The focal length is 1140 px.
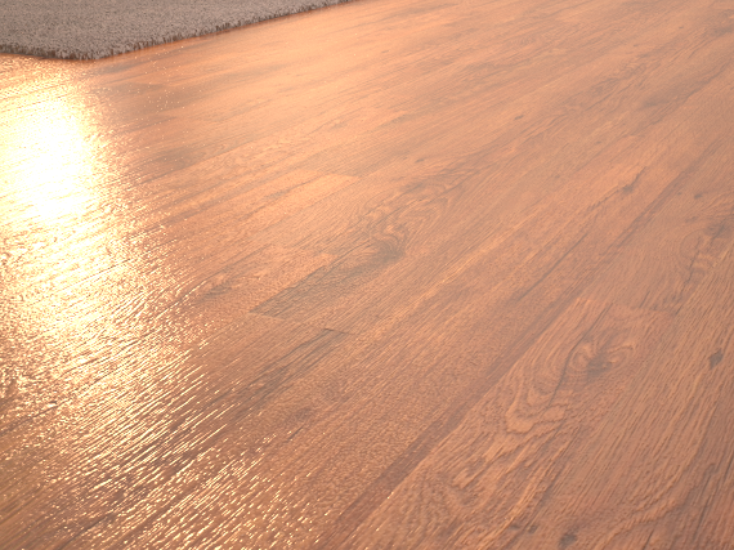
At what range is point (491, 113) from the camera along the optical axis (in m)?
1.99

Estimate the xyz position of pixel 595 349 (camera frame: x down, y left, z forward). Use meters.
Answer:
(0.07, -0.21, 1.04)

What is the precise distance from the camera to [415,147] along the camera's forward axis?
69.4 inches

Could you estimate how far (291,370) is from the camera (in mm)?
989

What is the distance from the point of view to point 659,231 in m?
1.38

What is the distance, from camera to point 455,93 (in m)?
2.16

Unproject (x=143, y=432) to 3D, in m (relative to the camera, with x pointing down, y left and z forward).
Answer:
(0.12, 0.17, 0.88)

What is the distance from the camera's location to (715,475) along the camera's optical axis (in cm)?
82

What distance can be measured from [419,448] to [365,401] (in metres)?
0.09

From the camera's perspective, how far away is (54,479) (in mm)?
806

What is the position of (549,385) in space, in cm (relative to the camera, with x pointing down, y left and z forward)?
(9, -15, 97)

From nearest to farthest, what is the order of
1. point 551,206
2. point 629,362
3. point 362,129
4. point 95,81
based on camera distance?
1. point 629,362
2. point 551,206
3. point 362,129
4. point 95,81

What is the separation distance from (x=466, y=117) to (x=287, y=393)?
1.10 metres

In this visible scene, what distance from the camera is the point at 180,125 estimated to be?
1894 mm

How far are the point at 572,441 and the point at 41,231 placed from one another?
29.5 inches

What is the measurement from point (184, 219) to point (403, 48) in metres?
1.36

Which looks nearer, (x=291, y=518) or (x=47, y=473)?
(x=291, y=518)

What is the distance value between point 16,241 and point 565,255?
2.07ft

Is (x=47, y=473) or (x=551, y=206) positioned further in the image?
(x=551, y=206)

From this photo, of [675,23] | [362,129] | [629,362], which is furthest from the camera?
[675,23]

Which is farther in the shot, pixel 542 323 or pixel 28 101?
pixel 28 101

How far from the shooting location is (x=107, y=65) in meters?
2.43

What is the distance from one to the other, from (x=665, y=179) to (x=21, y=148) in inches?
37.3
